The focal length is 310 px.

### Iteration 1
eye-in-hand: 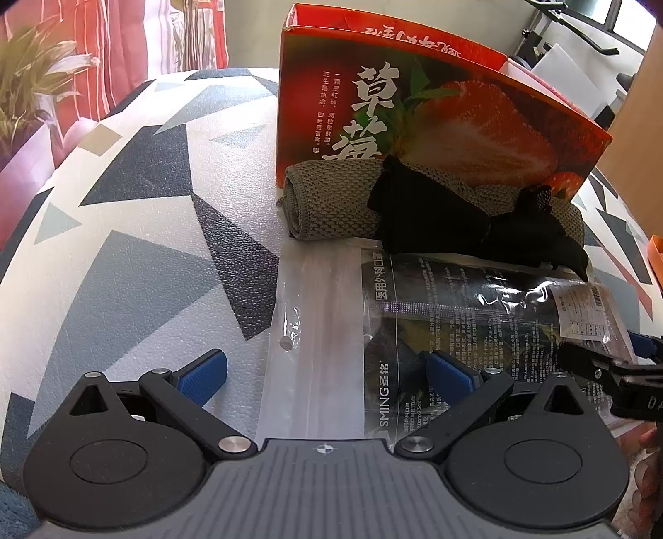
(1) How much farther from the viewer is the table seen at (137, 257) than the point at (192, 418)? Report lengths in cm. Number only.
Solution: 12
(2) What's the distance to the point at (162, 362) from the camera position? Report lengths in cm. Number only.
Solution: 15
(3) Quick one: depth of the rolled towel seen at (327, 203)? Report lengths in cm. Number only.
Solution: 20

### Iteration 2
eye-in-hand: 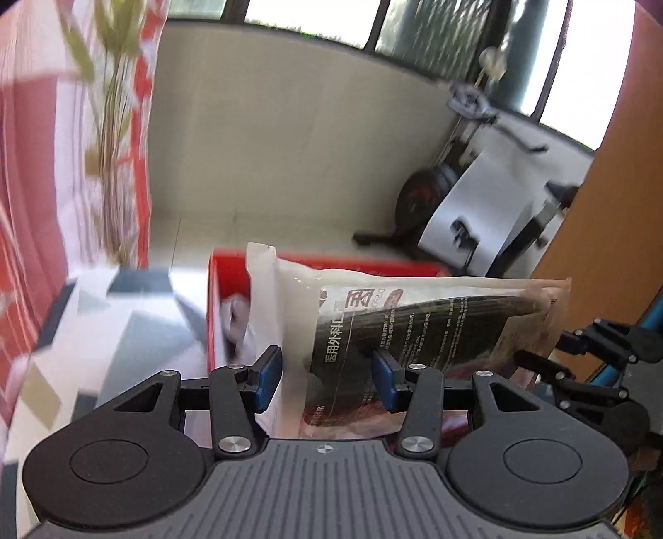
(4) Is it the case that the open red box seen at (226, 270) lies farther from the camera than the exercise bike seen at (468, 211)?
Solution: No
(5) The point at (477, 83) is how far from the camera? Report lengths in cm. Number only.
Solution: 149
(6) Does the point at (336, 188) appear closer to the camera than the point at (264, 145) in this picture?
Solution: No
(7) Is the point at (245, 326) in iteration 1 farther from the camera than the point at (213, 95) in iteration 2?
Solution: No
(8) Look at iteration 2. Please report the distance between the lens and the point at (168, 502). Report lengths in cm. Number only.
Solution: 4
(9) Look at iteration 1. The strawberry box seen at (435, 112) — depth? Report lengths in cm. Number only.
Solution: 18
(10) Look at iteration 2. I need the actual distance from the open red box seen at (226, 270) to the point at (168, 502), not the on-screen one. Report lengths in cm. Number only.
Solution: 29
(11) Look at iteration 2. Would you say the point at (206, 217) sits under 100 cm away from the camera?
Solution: No
